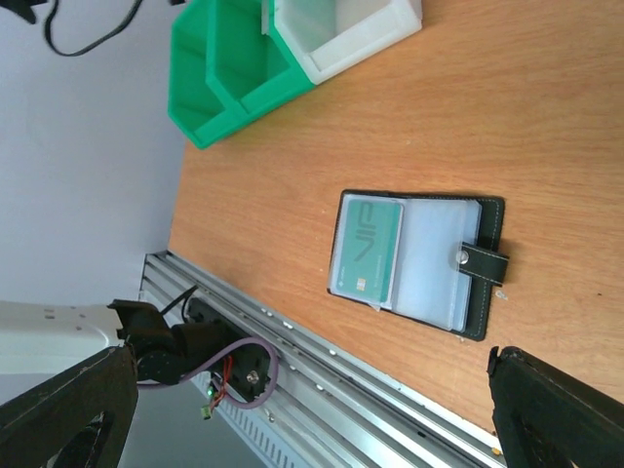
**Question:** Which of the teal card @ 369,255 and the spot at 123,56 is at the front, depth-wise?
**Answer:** The teal card @ 369,255.

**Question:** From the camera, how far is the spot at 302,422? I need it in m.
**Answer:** Around 0.396 meters.

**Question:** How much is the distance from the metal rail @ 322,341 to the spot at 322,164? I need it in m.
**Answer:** Around 0.185 meters.

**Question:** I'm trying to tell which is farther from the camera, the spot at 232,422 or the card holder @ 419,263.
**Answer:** The spot at 232,422.

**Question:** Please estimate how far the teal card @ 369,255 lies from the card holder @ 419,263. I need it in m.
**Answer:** Around 0.052 meters.

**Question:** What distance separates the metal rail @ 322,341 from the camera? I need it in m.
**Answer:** Around 0.391 meters.

